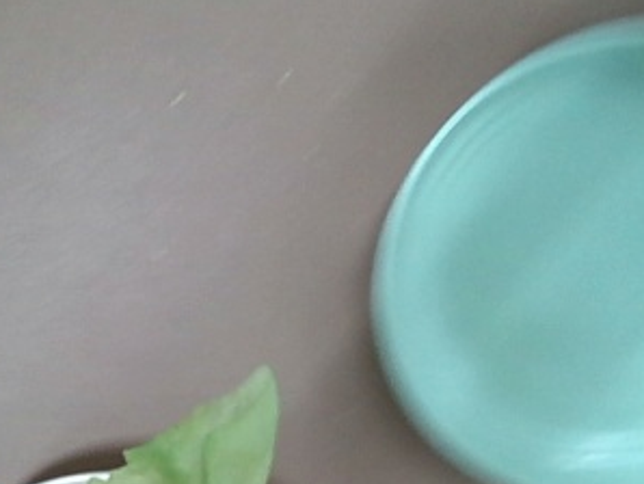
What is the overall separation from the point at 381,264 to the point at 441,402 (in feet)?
0.229

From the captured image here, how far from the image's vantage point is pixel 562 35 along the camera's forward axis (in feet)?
1.166

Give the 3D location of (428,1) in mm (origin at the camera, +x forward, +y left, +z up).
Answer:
(355, -42, 96)

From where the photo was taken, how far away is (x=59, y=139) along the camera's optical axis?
371 mm

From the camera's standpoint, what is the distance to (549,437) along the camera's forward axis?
1.236 feet

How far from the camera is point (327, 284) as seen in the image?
379 mm

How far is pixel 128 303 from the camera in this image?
385 mm

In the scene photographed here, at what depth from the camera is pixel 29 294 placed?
386 mm

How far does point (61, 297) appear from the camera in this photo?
0.385 meters

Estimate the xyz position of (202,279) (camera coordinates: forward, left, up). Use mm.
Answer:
(381, 55, -18)

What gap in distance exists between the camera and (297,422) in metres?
0.394

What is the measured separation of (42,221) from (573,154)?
23.3 cm

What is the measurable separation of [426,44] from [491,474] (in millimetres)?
186

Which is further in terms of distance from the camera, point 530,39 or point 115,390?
point 115,390

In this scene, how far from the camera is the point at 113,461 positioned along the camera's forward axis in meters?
0.402

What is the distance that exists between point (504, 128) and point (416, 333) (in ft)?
0.302

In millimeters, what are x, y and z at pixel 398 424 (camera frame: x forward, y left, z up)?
(391, -36, -86)

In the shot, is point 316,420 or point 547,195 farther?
point 316,420

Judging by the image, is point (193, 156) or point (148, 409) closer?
point (193, 156)

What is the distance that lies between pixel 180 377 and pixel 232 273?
5.7 centimetres

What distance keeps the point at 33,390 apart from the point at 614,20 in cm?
30.5
